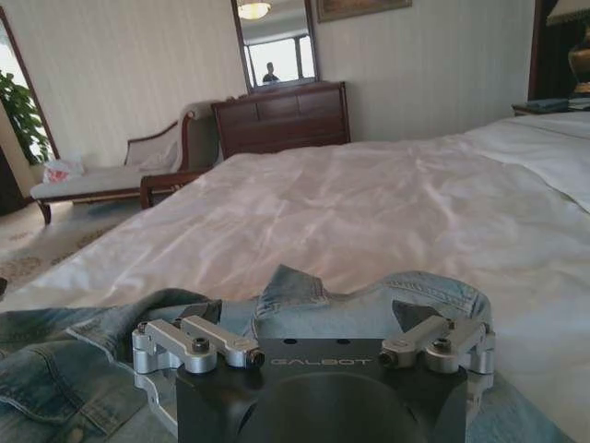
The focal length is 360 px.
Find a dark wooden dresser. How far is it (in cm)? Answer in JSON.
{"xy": [301, 115], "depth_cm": 297.9}
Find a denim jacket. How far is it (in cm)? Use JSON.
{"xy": [66, 380], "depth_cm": 40.4}
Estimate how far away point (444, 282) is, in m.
0.376
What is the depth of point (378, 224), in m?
0.704
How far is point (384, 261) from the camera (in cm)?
59.8
